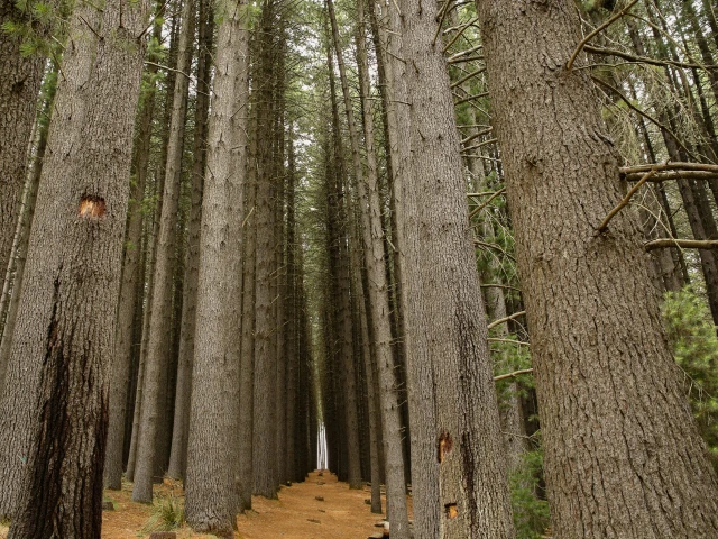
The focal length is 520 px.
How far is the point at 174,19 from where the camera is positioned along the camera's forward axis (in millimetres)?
13589

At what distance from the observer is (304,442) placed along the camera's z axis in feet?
77.6

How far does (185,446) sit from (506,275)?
354 inches

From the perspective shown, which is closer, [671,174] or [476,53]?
[671,174]

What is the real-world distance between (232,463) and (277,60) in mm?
11404

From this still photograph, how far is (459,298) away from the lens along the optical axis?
458 centimetres

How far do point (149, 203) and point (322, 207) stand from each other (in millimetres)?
9170

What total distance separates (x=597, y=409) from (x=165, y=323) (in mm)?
10630

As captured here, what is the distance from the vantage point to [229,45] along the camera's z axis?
9.10m

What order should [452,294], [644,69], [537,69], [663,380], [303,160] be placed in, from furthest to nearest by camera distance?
[303,160] > [452,294] > [644,69] > [537,69] > [663,380]

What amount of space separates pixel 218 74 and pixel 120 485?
8.31m

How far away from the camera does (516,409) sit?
26.8 feet

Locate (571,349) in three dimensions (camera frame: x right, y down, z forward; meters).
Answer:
(0.92, 0.35, 2.29)

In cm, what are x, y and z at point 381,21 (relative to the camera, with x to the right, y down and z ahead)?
(39, -431, 906)

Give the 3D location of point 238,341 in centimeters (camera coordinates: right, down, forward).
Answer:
(-223, 133, 946)

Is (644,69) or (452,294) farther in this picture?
(452,294)

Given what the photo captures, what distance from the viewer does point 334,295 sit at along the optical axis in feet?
72.7

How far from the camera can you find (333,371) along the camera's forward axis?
24.5 metres

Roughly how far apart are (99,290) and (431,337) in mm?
2752

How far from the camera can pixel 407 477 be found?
20838 mm

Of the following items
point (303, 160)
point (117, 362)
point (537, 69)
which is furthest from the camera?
point (303, 160)

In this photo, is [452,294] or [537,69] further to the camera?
[452,294]

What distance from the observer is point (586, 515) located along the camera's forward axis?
82.3 inches
